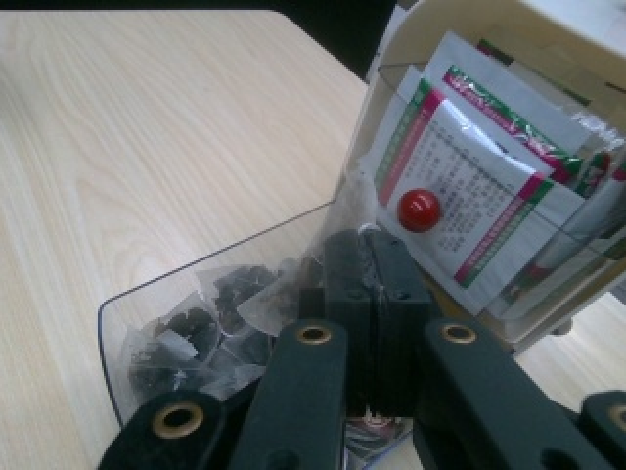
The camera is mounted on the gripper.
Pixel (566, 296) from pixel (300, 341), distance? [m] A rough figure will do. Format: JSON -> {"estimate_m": 0.13}
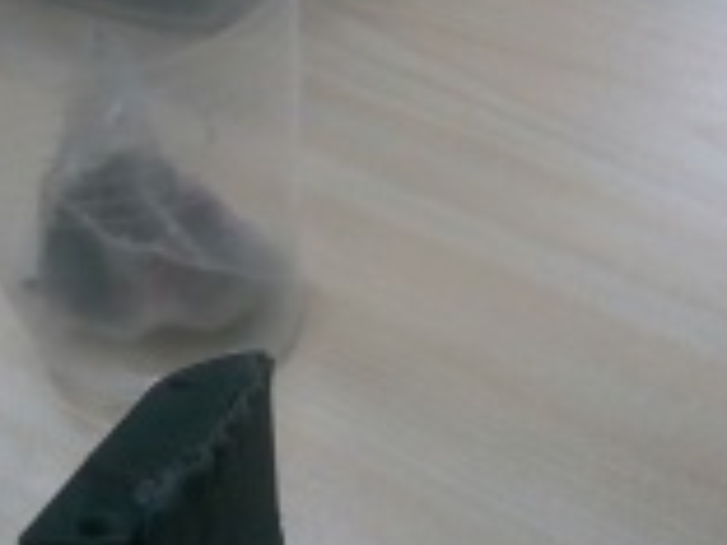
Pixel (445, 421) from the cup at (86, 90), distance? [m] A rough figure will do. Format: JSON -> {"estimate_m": 0.08}
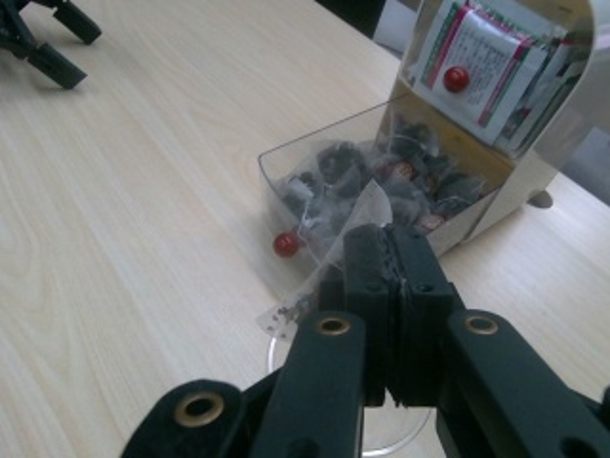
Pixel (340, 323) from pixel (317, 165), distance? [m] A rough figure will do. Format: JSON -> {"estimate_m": 0.27}
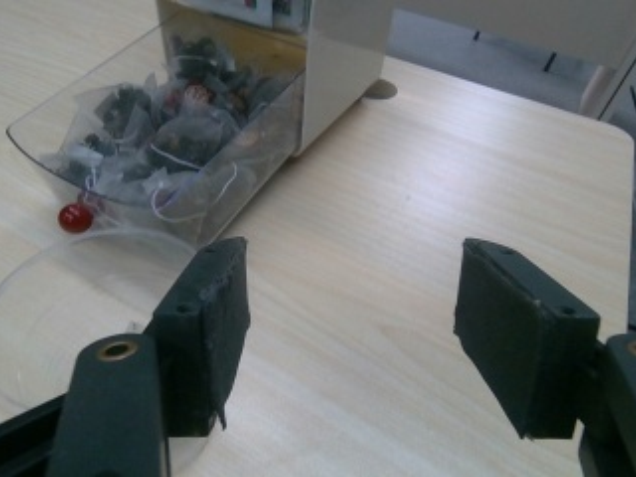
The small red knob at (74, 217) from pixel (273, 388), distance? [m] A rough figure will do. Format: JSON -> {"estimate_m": 0.14}
